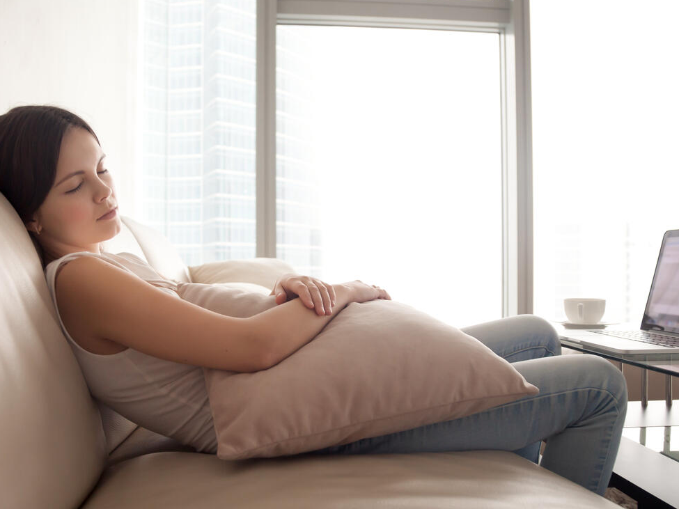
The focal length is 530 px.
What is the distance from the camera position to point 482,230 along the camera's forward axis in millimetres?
3068

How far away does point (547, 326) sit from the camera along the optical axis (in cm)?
115

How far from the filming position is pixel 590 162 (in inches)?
122

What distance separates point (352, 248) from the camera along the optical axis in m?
2.95

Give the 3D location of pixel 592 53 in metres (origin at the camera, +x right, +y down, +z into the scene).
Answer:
(1.48, -1.18, 3.12)

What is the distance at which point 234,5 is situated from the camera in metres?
2.80

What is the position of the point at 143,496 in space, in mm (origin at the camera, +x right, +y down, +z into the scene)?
(-246, 303, 657)

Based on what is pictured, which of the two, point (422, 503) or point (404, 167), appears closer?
point (422, 503)

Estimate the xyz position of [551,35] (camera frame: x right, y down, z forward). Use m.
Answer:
(1.21, -1.26, 3.05)

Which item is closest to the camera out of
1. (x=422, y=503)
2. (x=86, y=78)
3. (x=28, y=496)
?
(x=28, y=496)

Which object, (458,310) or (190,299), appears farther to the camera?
(458,310)

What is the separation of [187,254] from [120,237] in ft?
4.91

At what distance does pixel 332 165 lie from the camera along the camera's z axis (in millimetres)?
2938

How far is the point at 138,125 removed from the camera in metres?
2.60

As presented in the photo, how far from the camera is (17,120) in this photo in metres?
0.85

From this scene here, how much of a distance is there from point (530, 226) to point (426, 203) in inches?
22.9

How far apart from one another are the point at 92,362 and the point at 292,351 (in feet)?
0.96

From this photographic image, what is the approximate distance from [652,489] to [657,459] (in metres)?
0.18

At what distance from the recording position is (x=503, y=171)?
309 cm

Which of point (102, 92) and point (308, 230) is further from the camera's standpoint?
point (308, 230)

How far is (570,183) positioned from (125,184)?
2.37m

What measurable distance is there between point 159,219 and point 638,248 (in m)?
2.71

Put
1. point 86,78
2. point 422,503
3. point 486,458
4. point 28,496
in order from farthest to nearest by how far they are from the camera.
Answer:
point 86,78 > point 486,458 > point 422,503 > point 28,496
